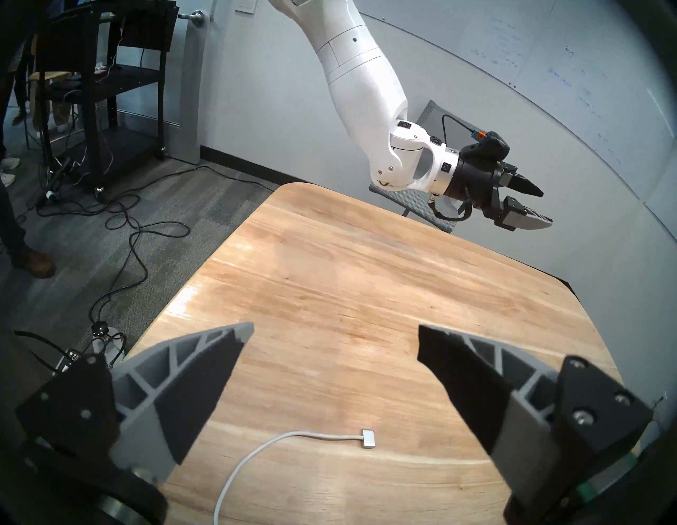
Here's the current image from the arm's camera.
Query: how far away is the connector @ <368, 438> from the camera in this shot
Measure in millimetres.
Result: 245 mm
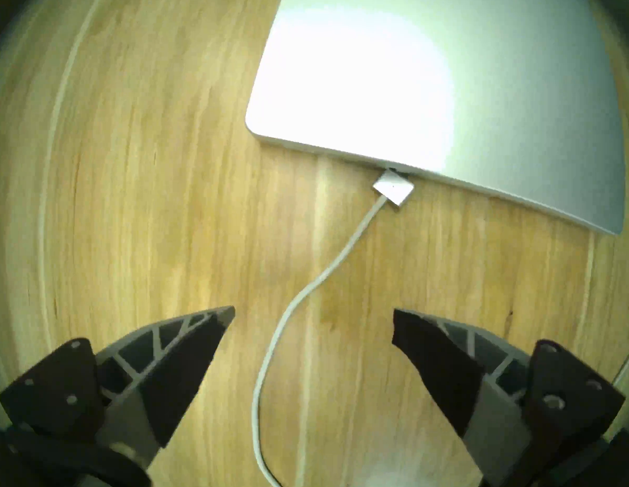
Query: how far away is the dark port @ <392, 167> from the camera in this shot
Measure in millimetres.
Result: 117 mm
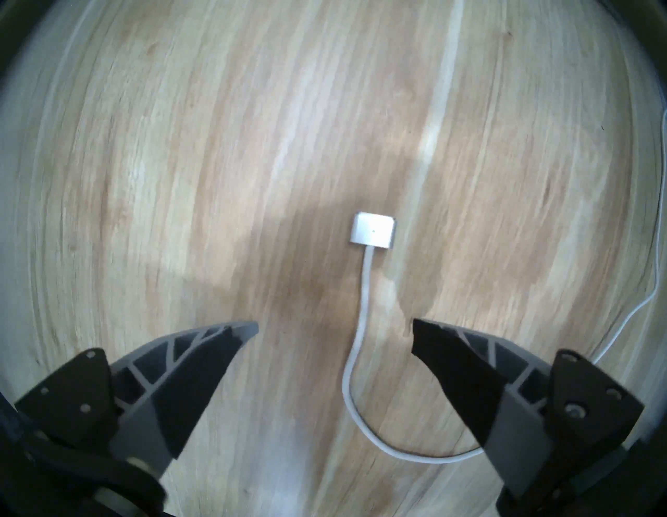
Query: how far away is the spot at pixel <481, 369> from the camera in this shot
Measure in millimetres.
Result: 68 mm
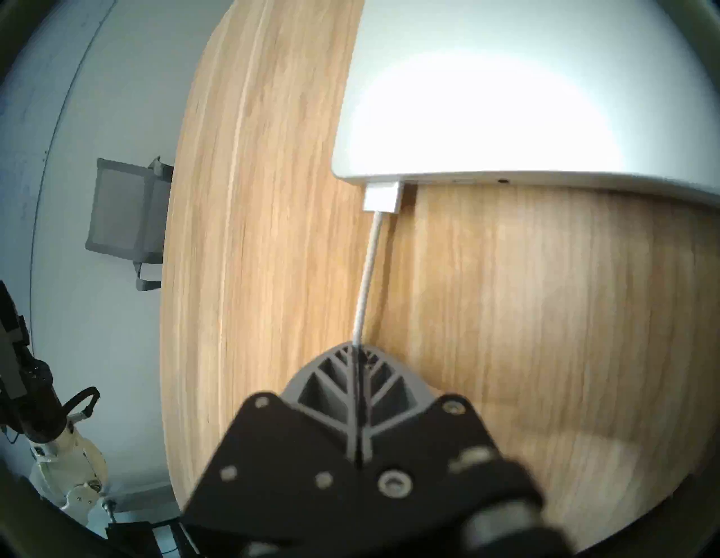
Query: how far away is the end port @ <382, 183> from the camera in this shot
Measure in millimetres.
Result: 107 mm
